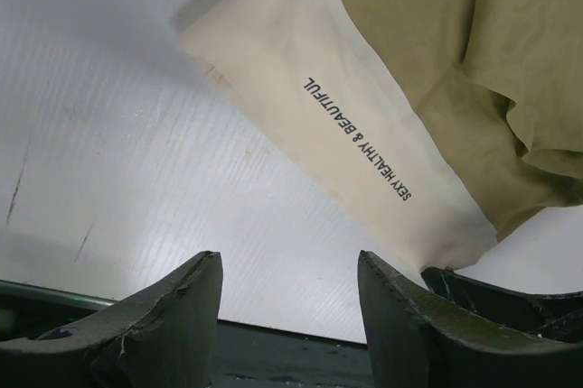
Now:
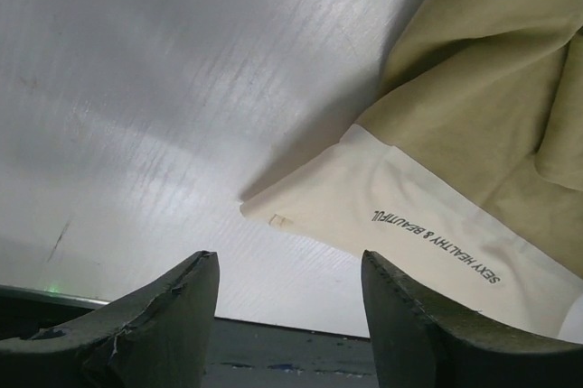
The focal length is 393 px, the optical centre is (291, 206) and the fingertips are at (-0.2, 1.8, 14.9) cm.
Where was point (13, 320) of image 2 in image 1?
[44, 320]
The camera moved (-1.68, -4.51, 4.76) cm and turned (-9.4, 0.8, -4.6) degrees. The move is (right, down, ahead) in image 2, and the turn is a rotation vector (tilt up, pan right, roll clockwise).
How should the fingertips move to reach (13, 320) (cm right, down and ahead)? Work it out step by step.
In image 1: (44, 320)
Lens distortion: small
With the camera's turn undone = (44, 320) rotated by (9.4, -0.8, 4.6) degrees = (38, 234)
Parallax in y = 234 - 320 = -86 px
Pixels from centre = 234 - 206 = 28 px
Depth = (focal length * move down - pixels from centre * move ahead) / parallax = (393 * (-4.51) - 28 * 4.76) / (-86) = (-1772.43 - 133.28) / (-86) = -1905.71 / (-86) = 22.2 cm
Right of the camera ≈ -16.0 cm
Down from the camera ≈ 6.5 cm
From the fingertips = (right, down, depth) - fingertips = (-16.0, 6.5, 22.2) - (-0.2, 1.8, 14.9) = (-15.8, 4.7, 7.3) cm
Between the fingers? no
